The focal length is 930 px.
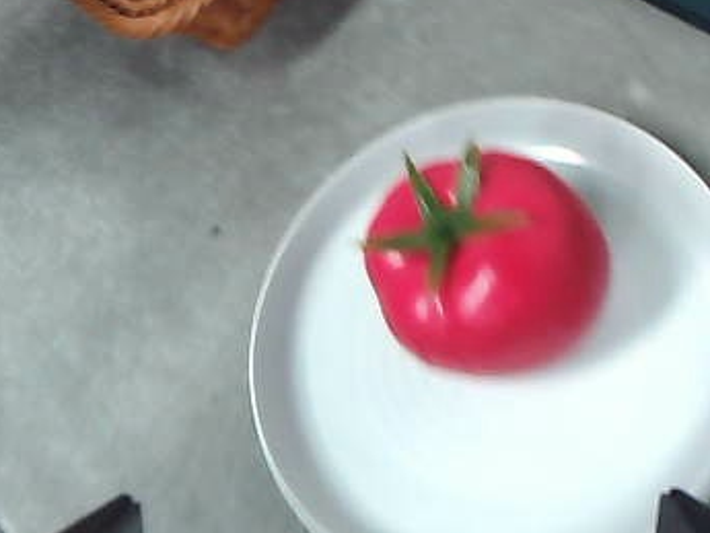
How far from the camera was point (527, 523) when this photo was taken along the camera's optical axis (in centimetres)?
31.4

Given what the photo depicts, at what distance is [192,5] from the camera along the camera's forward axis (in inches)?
15.11

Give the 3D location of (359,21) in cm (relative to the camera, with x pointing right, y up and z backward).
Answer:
(0.2, 11.1, -42.7)

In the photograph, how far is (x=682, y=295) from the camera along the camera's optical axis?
12.64 inches

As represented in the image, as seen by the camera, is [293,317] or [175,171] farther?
[175,171]

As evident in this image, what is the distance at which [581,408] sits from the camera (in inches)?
12.66

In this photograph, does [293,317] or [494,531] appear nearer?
[494,531]

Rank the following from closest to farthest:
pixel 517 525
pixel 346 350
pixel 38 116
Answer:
pixel 517 525
pixel 346 350
pixel 38 116

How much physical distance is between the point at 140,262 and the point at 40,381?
0.226ft

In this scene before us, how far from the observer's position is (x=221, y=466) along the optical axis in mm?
371

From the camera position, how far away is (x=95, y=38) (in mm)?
487

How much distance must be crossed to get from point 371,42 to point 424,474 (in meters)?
0.197

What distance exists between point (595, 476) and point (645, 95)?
0.150 m

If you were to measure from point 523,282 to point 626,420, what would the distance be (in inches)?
2.79

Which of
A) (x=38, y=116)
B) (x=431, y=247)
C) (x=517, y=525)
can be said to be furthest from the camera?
(x=38, y=116)

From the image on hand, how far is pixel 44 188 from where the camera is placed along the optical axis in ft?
1.518

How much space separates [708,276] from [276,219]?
18.1 centimetres

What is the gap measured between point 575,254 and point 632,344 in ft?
0.177

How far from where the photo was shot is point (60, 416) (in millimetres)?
409

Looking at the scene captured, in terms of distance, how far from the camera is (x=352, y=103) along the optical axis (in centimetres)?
41.1

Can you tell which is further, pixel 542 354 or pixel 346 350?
pixel 346 350

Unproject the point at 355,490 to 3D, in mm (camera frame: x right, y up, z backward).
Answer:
(0, -83, -340)

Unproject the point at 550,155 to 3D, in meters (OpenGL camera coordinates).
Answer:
(0.076, 0.043, -0.358)
